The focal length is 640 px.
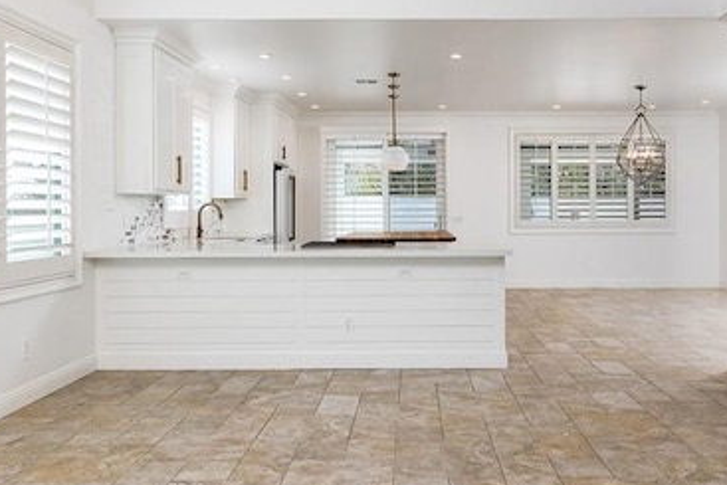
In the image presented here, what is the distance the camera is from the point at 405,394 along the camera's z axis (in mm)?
4190

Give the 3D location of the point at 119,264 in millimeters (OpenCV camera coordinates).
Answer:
(-1807, 153, 5015)

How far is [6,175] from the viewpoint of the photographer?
3.86 metres

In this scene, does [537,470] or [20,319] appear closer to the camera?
[537,470]

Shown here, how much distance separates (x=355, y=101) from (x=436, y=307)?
14.9ft

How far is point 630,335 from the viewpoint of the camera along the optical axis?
5.93 meters

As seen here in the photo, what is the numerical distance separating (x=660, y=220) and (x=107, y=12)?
26.1 feet

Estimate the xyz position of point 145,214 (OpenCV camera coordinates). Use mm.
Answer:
(-1807, -243, 5567)

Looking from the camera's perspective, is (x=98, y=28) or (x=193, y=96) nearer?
(x=98, y=28)

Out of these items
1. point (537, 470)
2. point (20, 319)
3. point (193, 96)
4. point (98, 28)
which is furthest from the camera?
point (193, 96)

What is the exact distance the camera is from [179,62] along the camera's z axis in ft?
18.5

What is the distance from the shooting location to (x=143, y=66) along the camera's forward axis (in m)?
5.12

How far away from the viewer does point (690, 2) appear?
445 centimetres

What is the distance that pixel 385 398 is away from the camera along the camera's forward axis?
4119 mm

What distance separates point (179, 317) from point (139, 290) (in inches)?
14.2

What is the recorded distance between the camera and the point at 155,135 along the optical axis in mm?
5153

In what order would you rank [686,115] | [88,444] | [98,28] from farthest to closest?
[686,115] → [98,28] → [88,444]

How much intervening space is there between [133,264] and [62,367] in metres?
0.86

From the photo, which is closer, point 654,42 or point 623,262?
point 654,42

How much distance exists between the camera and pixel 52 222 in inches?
173

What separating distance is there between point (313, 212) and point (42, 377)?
5935 millimetres

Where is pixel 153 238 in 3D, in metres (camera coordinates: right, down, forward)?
(-1.77, -0.05, 5.67)

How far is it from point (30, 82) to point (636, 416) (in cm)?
415
